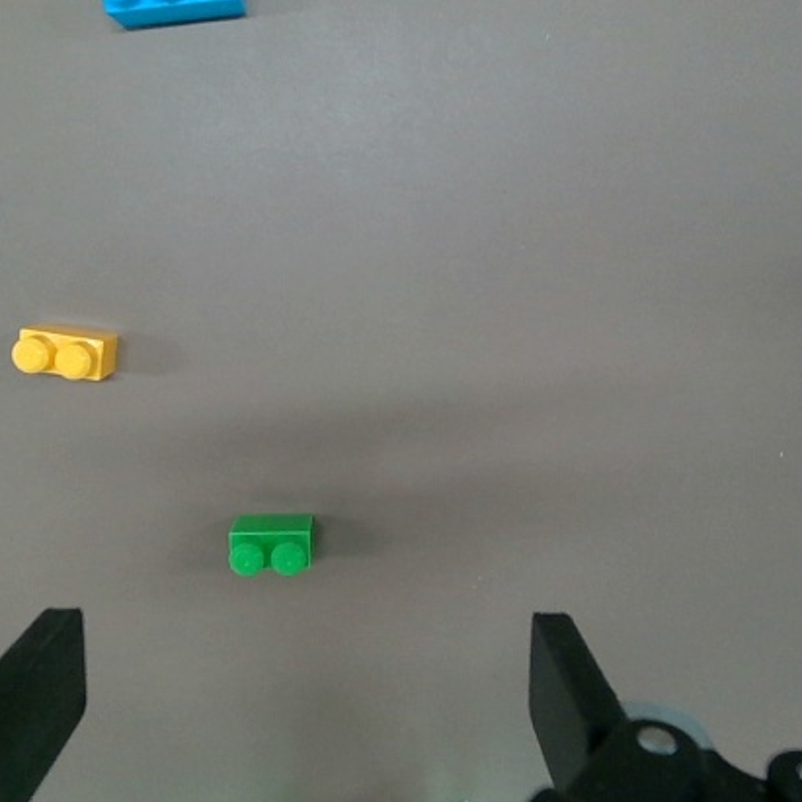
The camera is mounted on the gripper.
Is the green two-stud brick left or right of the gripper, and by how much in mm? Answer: left 67
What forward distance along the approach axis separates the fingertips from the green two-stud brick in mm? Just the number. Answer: 413
